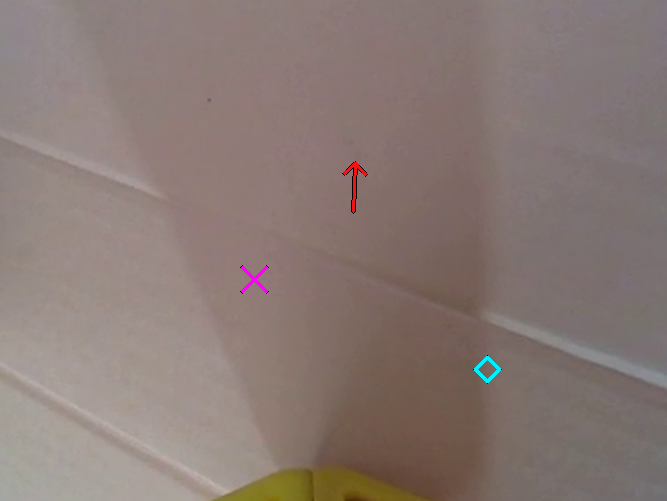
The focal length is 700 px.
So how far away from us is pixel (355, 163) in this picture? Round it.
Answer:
8 cm
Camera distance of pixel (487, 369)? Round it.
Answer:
8 cm
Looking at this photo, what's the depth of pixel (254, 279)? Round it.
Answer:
9 cm
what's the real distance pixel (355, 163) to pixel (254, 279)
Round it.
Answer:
2 cm
